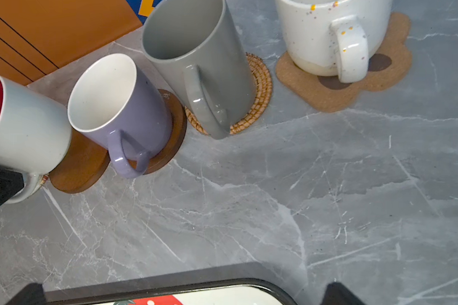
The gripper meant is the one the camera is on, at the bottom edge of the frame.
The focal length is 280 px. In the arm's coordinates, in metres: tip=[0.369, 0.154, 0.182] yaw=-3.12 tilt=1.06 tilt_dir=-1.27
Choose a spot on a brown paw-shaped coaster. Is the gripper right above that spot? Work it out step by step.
Brown paw-shaped coaster: pixel (330, 95)
Spot straight below the gripper: (276, 304)
Gap right in the picture: about 0.078 m
Gap up in the picture: about 0.164 m
Picture right, in the arm's axes = (cos(yaw), sin(yaw)) = (cos(-3.12), sin(-3.12)) = (-1.000, -0.022)
Picture up, in the arm's axes = (-sin(yaw), cos(yaw)) = (0.022, -1.000)
Move = gap right * picture right + gap up * picture up = 0.078 * (-1.000, -0.022) + 0.164 * (0.022, -1.000) = (-0.074, -0.166) m
New position = tip + move = (0.369, 0.154) + (-0.074, -0.166) = (0.295, -0.012) m
Length of the move = sqrt((-0.074)^2 + (-0.166)^2) = 0.182 m
Lined up (within 0.02 m)? 0.182 >= 0.02, so no
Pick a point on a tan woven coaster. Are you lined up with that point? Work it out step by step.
Tan woven coaster: pixel (260, 71)
Spot straight below the gripper: (276, 304)
Gap right in the picture: about 0.017 m (measured in the arm's xy plane; from this camera angle, the point appears left of the landing spot)
Gap up in the picture: about 0.219 m
Picture right, in the arm's axes = (cos(yaw), sin(yaw)) = (cos(-3.12), sin(-3.12)) = (-1.000, -0.022)
Picture up, in the arm's axes = (-sin(yaw), cos(yaw)) = (0.022, -1.000)
Move = gap right * picture right + gap up * picture up = 0.017 * (-1.000, -0.022) + 0.219 * (0.022, -1.000) = (-0.012, -0.219) m
New position = tip + move = (0.369, 0.154) + (-0.012, -0.219) = (0.357, -0.065) m
Length of the move = sqrt((-0.012)^2 + (-0.219)^2) = 0.219 m
Lined up (within 0.02 m)? 0.219 >= 0.02, so no
